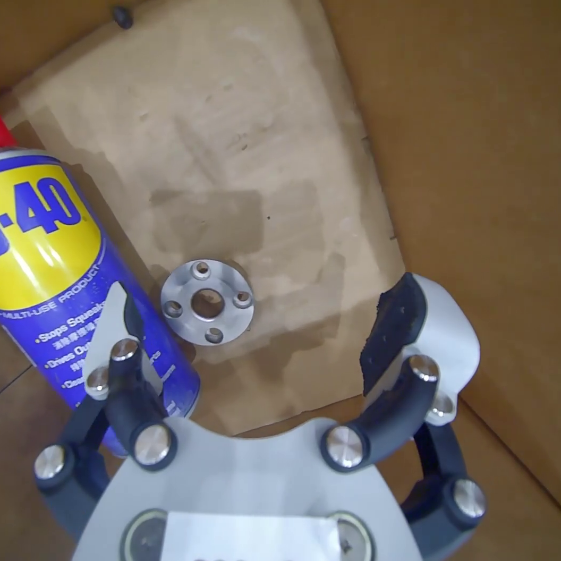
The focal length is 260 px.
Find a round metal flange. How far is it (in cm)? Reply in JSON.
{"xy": [207, 303], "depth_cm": 15.3}
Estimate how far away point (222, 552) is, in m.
0.041
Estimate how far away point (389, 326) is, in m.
0.090
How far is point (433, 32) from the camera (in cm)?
7.2
